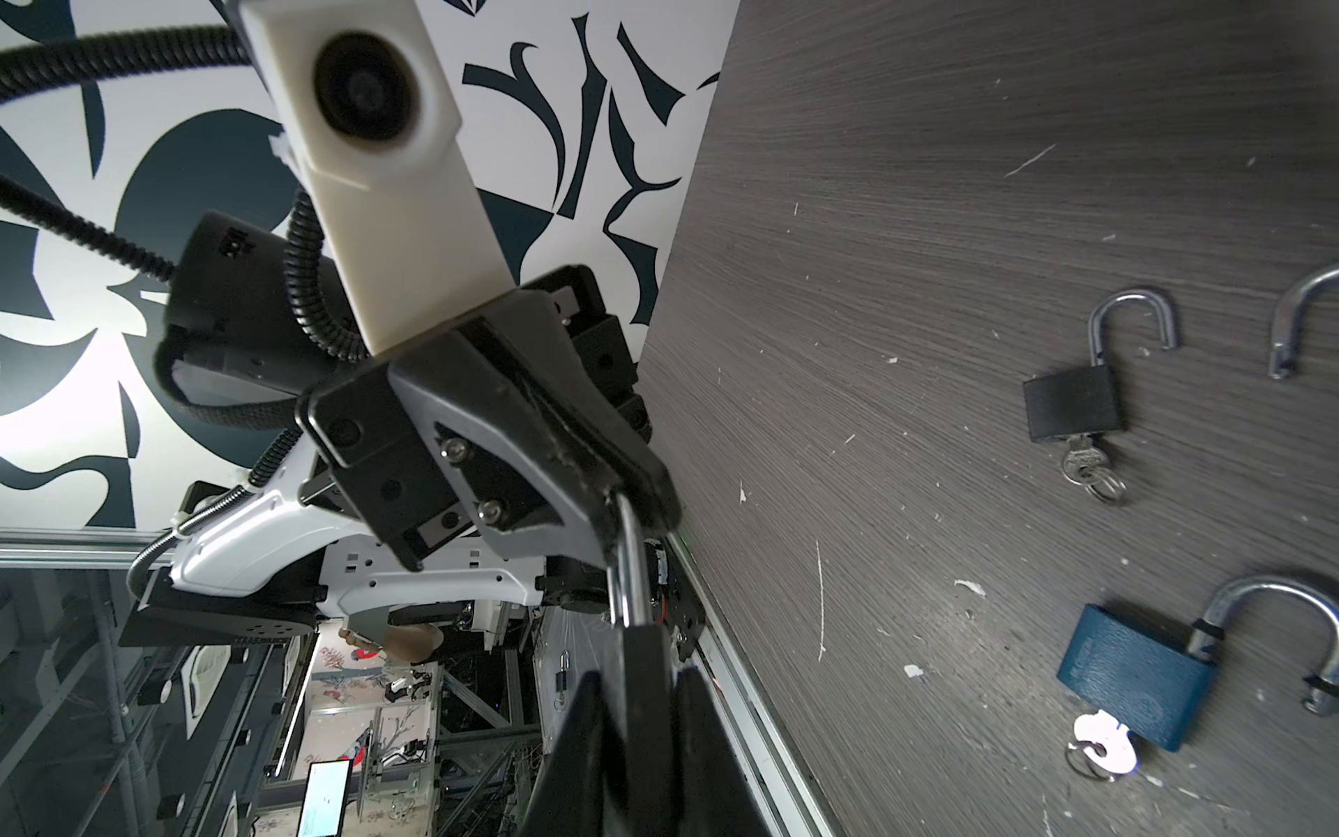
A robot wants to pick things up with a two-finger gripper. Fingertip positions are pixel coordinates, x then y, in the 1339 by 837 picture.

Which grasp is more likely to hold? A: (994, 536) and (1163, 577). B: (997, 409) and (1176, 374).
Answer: B

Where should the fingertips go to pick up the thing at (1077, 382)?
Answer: [[1010, 409], [1161, 394]]

